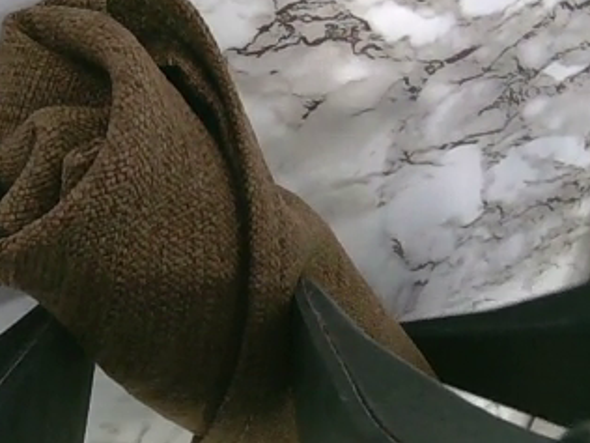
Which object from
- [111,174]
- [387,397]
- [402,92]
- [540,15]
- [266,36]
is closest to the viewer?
[387,397]

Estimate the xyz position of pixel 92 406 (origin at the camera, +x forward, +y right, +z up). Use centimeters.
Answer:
(17.4, -4.9, -4.5)

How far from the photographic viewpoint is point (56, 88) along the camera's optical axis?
0.119 m

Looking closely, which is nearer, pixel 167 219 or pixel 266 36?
pixel 167 219

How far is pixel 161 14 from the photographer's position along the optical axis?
12.7 centimetres

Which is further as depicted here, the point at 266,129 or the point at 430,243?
the point at 430,243

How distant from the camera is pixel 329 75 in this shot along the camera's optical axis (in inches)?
6.98

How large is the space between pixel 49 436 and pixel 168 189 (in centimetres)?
4.2

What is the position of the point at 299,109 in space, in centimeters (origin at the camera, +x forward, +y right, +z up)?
(17.6, 0.1, 2.7)

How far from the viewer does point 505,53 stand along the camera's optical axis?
0.216 meters

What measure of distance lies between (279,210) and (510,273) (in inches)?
6.16

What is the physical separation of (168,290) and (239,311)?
0.017 m

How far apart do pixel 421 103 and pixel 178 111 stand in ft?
0.319

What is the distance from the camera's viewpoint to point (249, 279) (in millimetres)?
132

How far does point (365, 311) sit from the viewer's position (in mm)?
166

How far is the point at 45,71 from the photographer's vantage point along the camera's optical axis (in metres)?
0.118

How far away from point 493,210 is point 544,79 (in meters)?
0.044

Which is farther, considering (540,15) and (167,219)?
(540,15)

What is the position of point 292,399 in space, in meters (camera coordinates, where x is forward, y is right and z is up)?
(0.149, -0.001, -0.036)

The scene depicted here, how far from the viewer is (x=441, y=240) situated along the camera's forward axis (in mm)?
237

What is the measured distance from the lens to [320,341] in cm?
11.2

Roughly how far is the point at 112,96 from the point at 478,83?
130 mm

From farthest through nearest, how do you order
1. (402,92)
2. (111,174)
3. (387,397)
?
(402,92) → (111,174) → (387,397)
